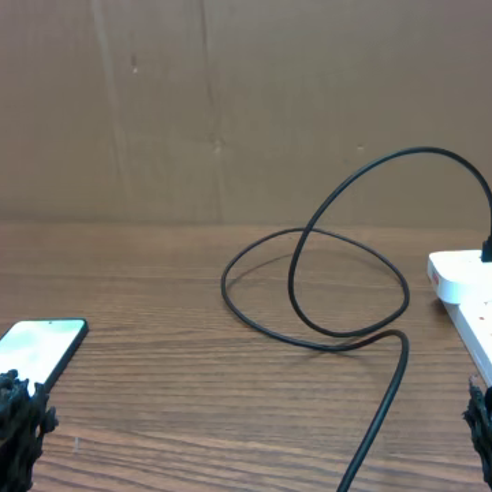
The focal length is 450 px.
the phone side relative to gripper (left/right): left
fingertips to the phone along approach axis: 0.24 m
